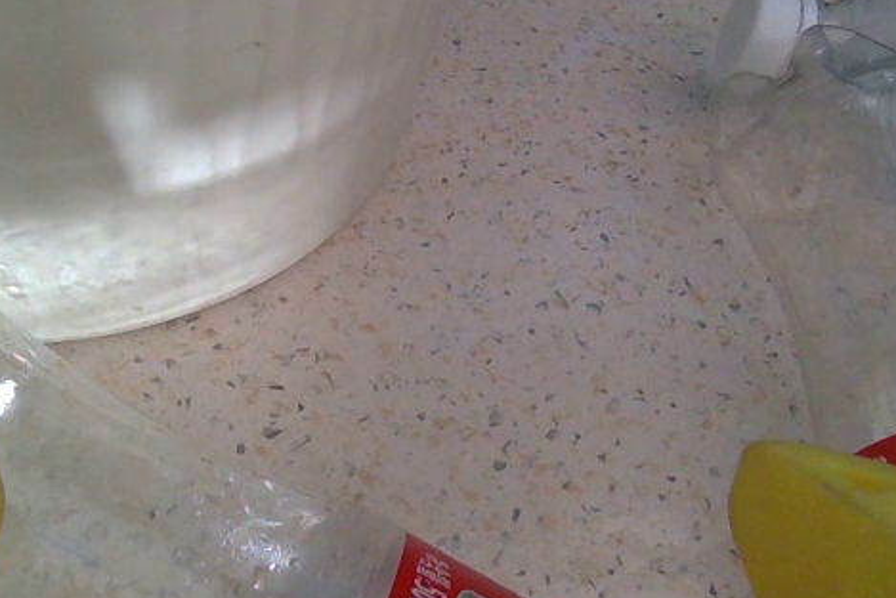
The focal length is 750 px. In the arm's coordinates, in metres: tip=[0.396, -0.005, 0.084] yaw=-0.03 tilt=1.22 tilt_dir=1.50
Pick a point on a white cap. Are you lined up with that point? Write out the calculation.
White cap: at (765, 21)
Spot straight below the gripper: (343, 545)
Offset right in the picture ≈ 0.126 m
Offset up in the picture ≈ 0.161 m
Picture right, in the arm's axes = (cos(yaw), sin(yaw)) = (cos(-0.03), sin(-0.03)) = (1.000, -0.030)
Picture up, in the arm's axes = (-sin(yaw), cos(yaw)) = (0.030, 1.000)
Move = offset right × picture right + offset up × picture up = 0.126 × (1.000, -0.030) + 0.161 × (0.030, 1.000) = (0.131, 0.157) m
Goal = tip + move = (0.396, -0.005) + (0.131, 0.157) = (0.527, 0.152) m
Distance to move = √(0.131² + 0.157²) = 0.204 m
Lined up (within 0.02 m)? 0.204 ≥ 0.02, so no
